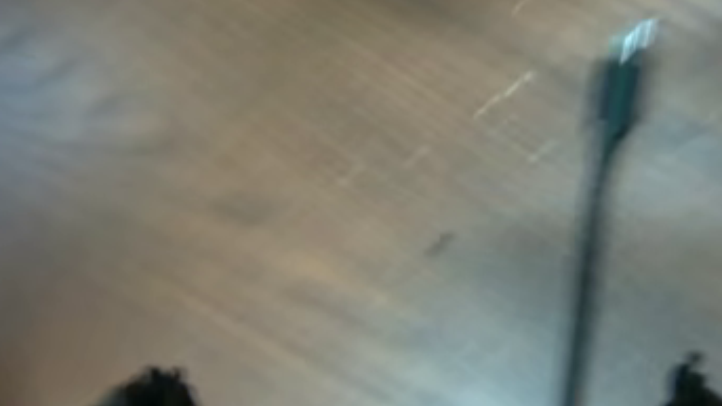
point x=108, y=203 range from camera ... 289 millimeters
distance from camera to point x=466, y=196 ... 201 millimeters
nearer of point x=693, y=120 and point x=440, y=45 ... Point x=693, y=120
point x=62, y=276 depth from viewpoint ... 312 millimeters
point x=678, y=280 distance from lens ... 172 millimeters
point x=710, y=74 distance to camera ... 162 millimeters
